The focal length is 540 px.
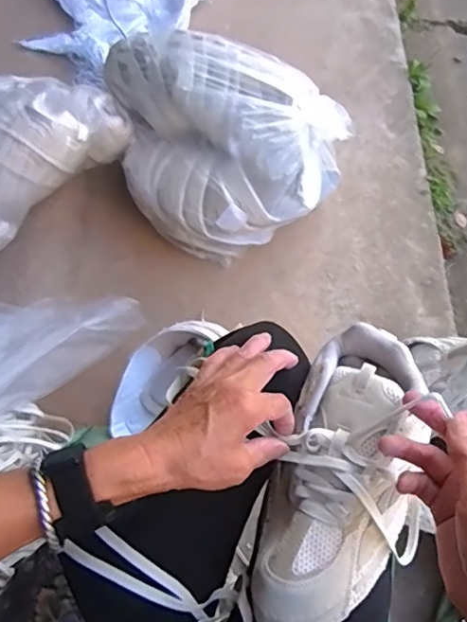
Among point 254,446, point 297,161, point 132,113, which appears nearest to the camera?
point 254,446

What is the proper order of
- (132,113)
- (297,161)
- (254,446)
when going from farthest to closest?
(132,113) → (297,161) → (254,446)

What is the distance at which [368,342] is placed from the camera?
0.44 metres

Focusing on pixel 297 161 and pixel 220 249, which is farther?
pixel 220 249

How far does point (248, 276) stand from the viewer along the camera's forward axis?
0.99 metres

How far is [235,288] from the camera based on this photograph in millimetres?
988

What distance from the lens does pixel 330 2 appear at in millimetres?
1403

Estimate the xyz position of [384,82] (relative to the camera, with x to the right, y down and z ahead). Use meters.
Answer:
(0.355, -0.530, 1.240)

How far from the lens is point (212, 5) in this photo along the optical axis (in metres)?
1.35

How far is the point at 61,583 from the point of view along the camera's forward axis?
0.39 m

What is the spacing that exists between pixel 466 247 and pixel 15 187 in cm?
81.7

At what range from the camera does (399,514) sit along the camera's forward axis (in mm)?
411

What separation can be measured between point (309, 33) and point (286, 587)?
1.32 m

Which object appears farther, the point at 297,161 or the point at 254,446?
the point at 297,161

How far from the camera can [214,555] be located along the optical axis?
46.8cm

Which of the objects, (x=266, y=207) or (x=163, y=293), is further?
(x=163, y=293)

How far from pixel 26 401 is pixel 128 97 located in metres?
0.53

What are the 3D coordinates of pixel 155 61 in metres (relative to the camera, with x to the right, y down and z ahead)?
(-0.120, -0.402, 0.898)

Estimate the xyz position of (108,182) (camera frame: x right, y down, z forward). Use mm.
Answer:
(-224, -236, 1026)

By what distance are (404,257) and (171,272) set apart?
43.4cm

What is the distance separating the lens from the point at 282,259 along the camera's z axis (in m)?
1.00

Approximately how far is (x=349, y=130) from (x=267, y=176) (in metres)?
0.20

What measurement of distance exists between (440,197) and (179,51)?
1.895 feet
